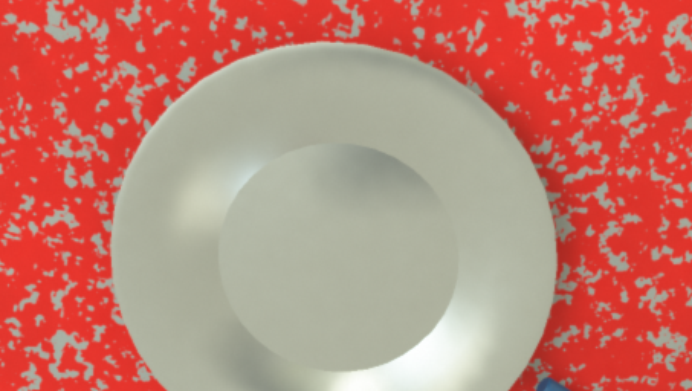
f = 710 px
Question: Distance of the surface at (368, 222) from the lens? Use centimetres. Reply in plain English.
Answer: The range from the camera to the surface at (368, 222) is 29.2 cm.

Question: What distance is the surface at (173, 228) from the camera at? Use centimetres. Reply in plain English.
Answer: Relative to the camera, the surface at (173, 228) sits at a depth of 29.0 cm.

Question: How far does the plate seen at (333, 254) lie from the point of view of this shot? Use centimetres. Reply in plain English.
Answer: Looking through the camera, the plate seen at (333, 254) is about 29.6 cm away.

